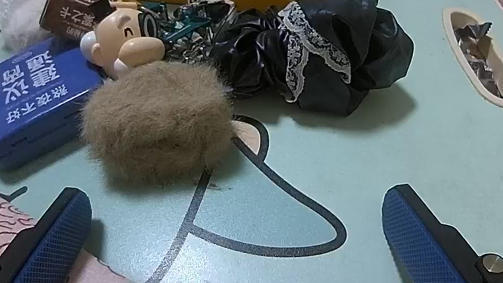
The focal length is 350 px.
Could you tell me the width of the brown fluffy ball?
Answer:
5.5 centimeters
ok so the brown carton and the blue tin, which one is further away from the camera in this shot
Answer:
The brown carton
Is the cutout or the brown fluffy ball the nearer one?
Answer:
The brown fluffy ball
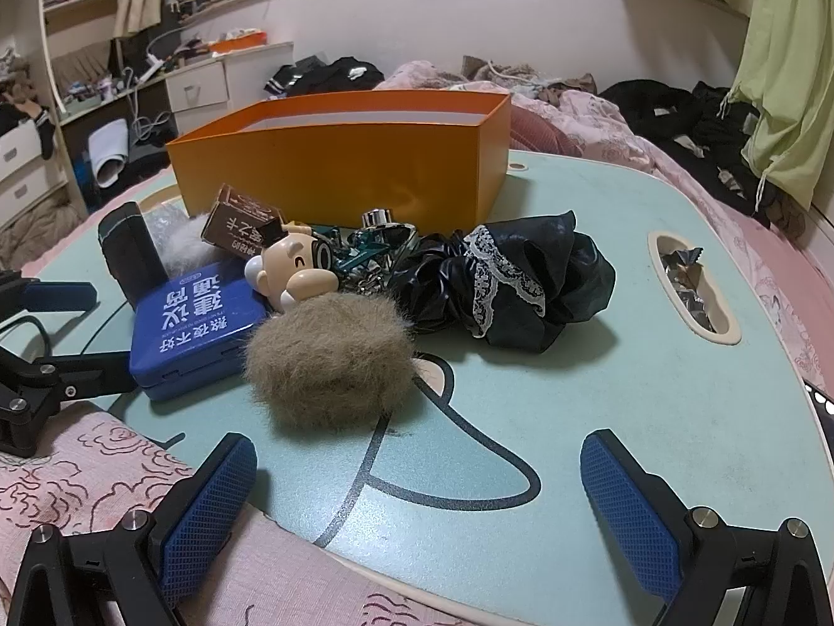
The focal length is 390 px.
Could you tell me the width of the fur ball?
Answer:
5.5 centimeters
